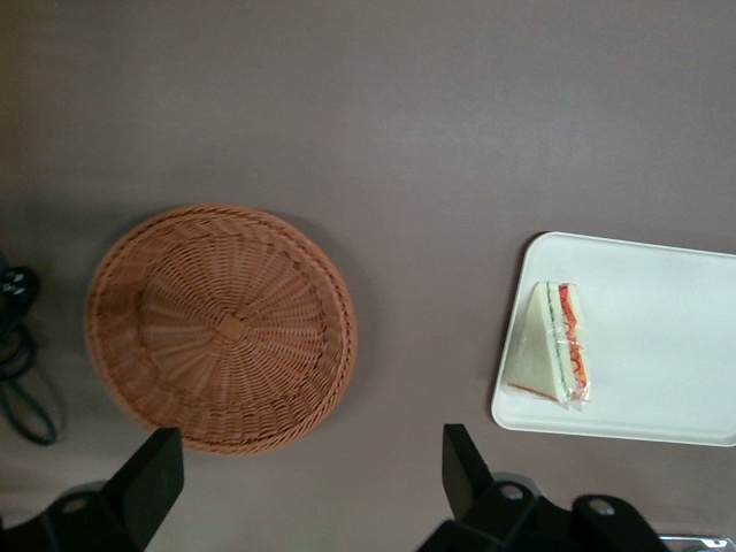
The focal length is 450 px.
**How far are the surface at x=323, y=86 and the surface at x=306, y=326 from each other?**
0.267 metres.

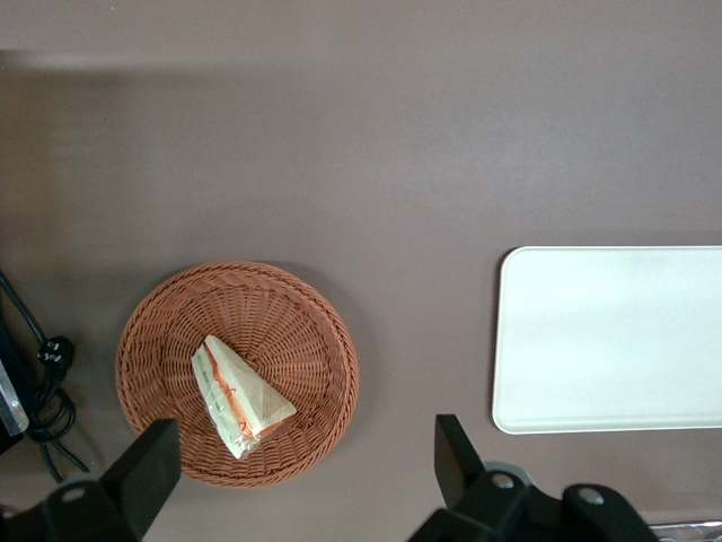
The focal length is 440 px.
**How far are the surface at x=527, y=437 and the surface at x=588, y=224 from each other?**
0.310 metres.

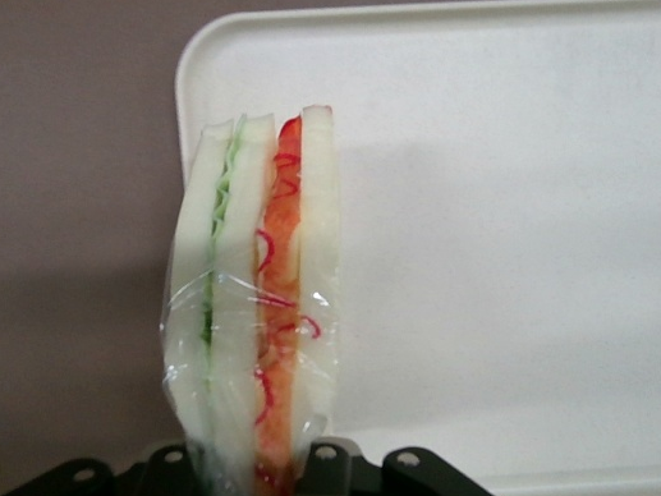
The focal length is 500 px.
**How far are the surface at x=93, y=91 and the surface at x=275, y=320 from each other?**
0.180 metres.

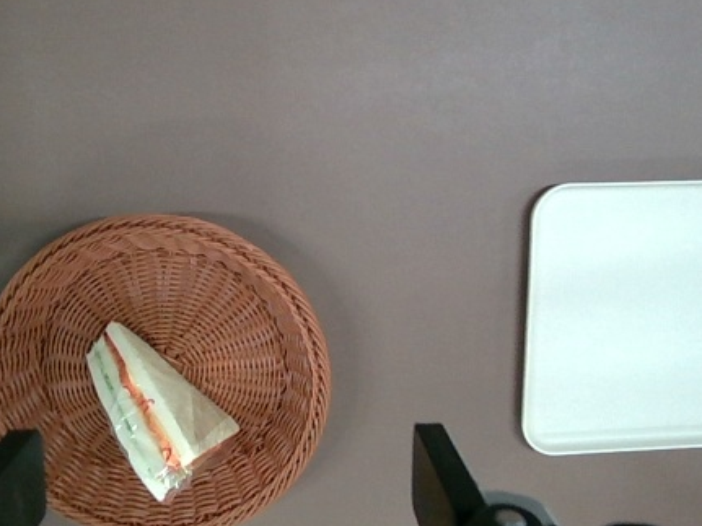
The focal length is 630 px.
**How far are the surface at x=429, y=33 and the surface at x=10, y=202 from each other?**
0.394 metres.

